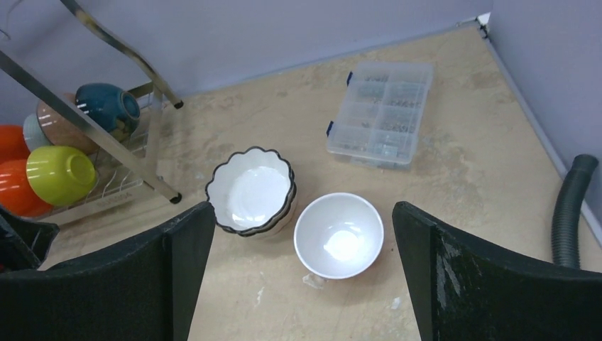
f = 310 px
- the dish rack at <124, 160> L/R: Left
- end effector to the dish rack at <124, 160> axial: 22.8 centimeters
